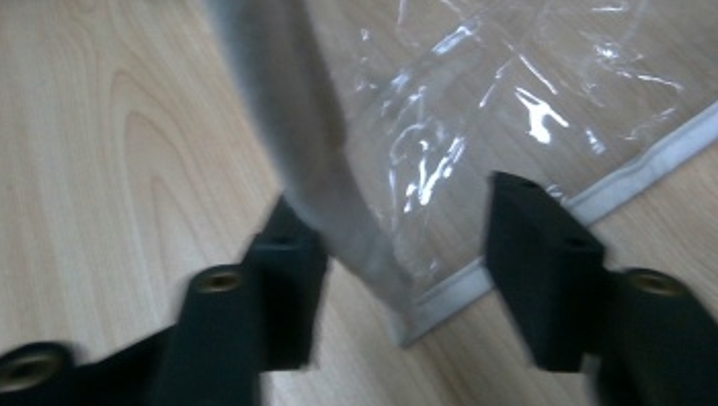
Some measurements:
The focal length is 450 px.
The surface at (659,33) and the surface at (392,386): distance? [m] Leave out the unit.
0.172
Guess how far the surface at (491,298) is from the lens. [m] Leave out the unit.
0.144
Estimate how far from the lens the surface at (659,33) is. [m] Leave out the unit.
0.176
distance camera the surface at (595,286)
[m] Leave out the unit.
0.074
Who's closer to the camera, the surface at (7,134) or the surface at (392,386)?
surface at (392,386)
